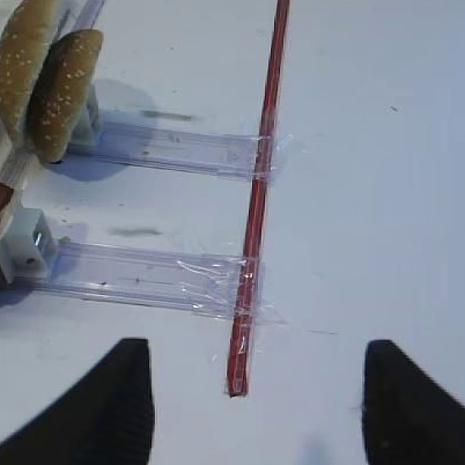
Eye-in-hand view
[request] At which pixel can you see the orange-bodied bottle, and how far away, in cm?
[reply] no orange-bodied bottle in view
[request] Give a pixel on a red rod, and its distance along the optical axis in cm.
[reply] (259, 198), 35.5 cm
